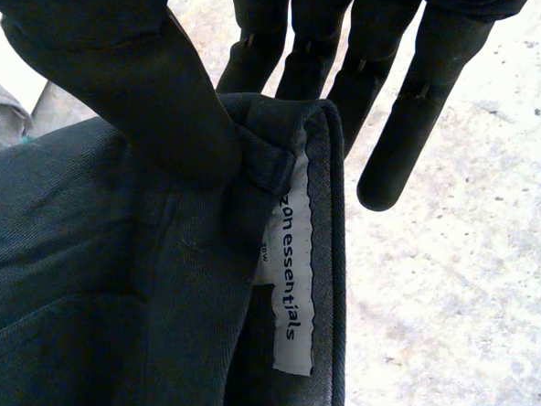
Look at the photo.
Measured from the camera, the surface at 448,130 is 62cm away.
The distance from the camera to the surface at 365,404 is 66cm.
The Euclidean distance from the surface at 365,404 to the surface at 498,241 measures 37cm.
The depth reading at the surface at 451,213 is 62cm.
